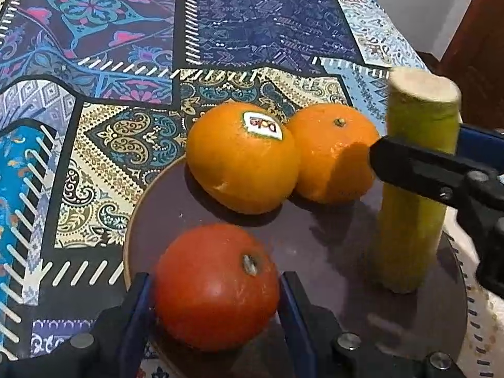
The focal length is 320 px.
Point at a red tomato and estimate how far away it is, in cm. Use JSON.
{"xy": [216, 280], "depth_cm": 9.1}
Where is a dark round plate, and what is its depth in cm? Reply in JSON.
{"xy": [320, 242], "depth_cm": 18.0}
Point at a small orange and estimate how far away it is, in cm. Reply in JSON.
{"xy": [334, 137], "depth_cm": 17.1}
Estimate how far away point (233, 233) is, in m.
0.106
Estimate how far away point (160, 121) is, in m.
0.225
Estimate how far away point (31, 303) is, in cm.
12.9
